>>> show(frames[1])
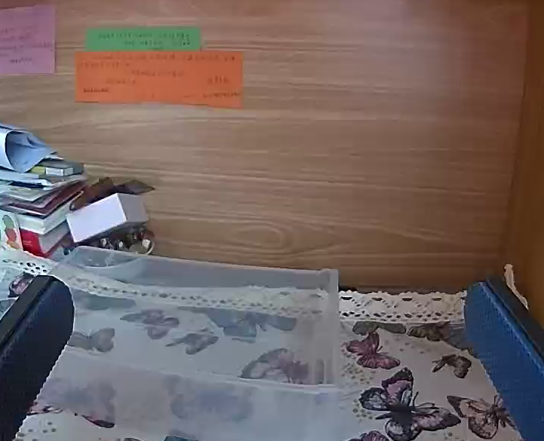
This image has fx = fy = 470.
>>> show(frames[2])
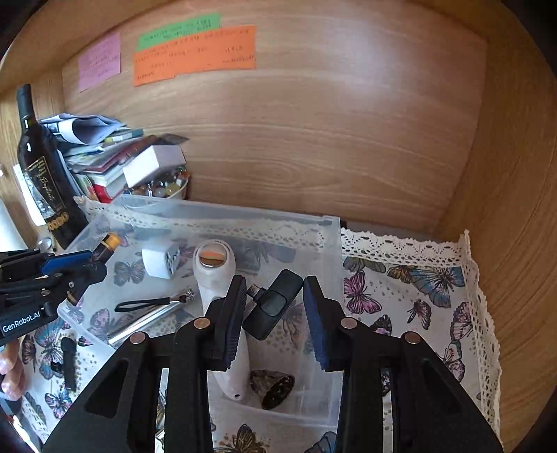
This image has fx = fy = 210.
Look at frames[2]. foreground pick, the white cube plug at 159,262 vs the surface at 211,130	The white cube plug at 159,262
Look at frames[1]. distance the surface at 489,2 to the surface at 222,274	400 mm
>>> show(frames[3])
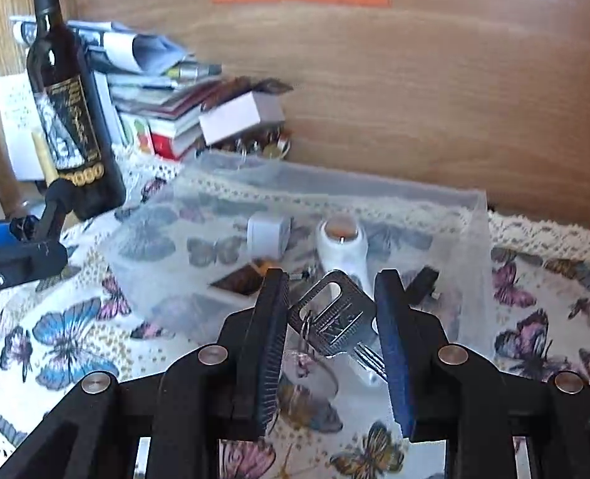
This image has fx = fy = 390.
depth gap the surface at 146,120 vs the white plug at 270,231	64 mm
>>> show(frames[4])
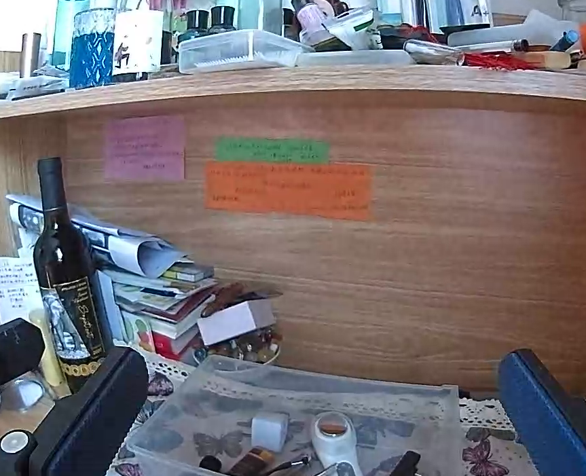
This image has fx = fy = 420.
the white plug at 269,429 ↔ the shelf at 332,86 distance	308 mm
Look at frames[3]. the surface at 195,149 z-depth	427 mm
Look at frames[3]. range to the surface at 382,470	199 mm
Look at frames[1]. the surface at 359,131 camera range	498 mm
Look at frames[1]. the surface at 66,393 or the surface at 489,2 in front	The surface at 66,393
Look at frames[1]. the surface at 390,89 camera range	476 mm
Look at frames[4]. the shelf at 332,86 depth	237 mm
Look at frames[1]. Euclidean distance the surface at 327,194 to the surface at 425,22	220 mm
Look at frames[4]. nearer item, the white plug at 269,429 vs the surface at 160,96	The surface at 160,96
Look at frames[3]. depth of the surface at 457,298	299 mm
